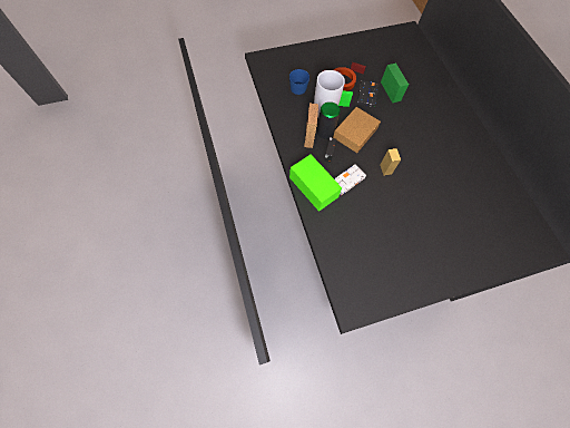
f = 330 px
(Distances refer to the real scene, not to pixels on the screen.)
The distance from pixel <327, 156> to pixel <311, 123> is 5.2 in.
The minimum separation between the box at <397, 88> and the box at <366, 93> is 0.8 in.
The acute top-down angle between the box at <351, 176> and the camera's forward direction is 47 degrees.
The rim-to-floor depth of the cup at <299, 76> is 2.2 in.
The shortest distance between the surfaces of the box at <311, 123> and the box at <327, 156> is 2.0 in.
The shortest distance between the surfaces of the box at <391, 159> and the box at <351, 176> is 2.6 in.
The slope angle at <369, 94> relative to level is 0 degrees.
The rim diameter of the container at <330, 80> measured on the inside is 3.3 in.
